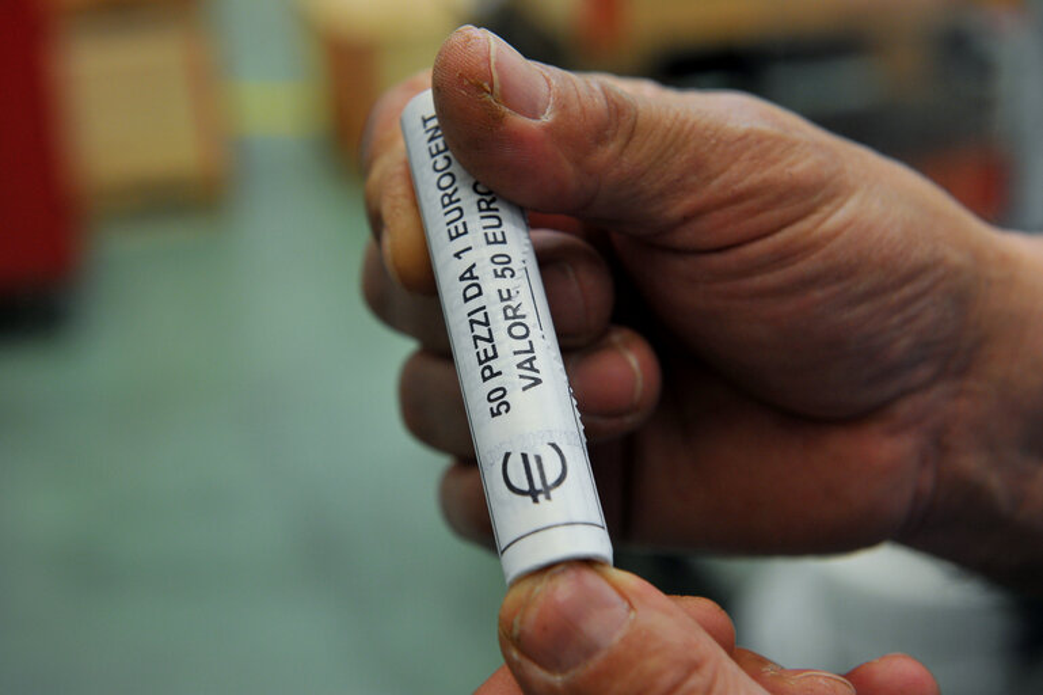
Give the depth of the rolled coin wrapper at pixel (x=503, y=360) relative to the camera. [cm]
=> Approx. 24.2 centimetres
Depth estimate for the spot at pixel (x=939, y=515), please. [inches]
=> Approx. 12.9 inches
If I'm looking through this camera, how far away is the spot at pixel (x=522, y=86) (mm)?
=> Approx. 252 millimetres
